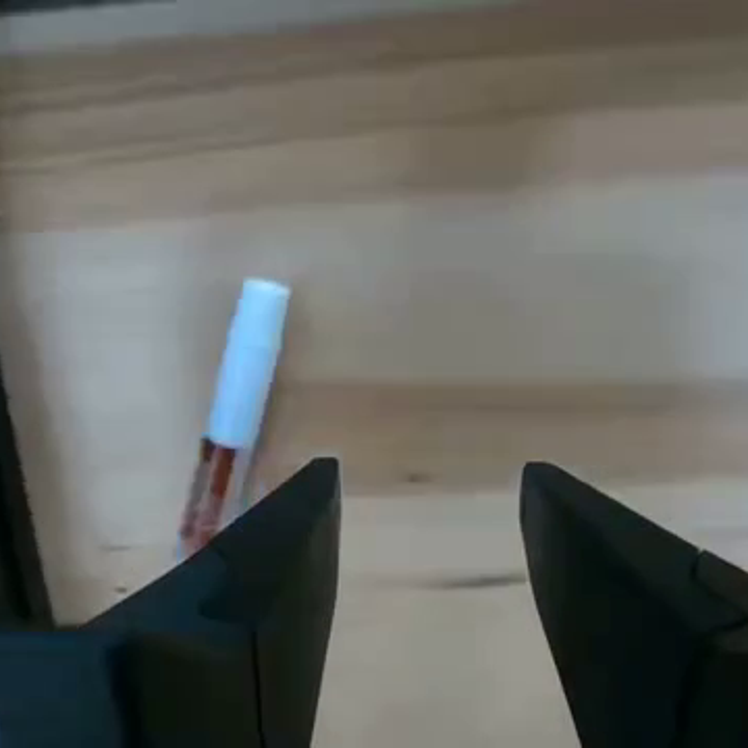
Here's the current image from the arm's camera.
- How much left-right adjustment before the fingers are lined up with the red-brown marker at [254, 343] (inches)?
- Left 1.3 inches.
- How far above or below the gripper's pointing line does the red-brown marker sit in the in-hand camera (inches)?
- Up 0.8 inches.
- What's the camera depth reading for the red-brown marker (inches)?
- Roughly 4.8 inches.
